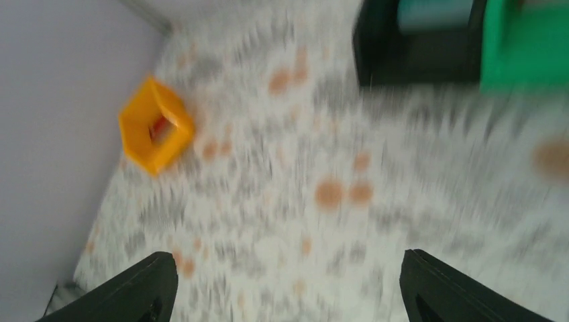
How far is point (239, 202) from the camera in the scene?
43.2 centimetres

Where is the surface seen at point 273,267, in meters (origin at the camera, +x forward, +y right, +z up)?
(0.359, -0.015, -0.129)

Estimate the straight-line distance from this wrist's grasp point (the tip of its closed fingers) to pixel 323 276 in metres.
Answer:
0.24

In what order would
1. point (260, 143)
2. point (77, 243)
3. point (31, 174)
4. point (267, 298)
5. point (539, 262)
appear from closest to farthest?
point (539, 262) → point (267, 298) → point (260, 143) → point (31, 174) → point (77, 243)

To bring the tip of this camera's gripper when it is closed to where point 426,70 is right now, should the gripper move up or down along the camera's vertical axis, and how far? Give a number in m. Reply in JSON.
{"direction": "up", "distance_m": 0.127}

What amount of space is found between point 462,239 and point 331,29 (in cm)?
34.9

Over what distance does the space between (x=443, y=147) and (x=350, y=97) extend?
0.447ft

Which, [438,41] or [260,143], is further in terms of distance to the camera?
[260,143]

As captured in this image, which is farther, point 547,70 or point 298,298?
point 298,298

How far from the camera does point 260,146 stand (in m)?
0.45

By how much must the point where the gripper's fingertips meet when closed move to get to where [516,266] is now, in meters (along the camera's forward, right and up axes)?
(0.134, 0.184, -0.049)

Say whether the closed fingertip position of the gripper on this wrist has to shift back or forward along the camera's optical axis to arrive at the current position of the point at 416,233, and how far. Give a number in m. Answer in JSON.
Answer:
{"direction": "forward", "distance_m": 0.185}

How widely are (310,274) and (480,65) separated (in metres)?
0.27

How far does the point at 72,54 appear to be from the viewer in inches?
26.34

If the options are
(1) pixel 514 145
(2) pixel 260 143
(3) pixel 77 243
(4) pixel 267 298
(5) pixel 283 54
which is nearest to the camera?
(1) pixel 514 145

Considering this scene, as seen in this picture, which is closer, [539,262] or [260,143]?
[539,262]

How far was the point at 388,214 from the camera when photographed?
0.30 metres

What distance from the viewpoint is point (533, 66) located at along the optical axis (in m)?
0.23

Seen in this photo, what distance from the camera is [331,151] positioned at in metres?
0.37

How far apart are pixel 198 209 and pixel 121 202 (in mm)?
279

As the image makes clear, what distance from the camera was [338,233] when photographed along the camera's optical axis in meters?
0.33

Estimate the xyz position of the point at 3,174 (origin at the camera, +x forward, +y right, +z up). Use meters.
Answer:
(0.586, -0.580, -0.021)

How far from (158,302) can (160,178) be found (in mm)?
539

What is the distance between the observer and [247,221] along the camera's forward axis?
1.347 feet

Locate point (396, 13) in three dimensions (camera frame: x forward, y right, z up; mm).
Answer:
(370, 143, 194)

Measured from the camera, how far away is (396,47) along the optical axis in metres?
0.36

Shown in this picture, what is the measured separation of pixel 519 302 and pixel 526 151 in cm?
12.6
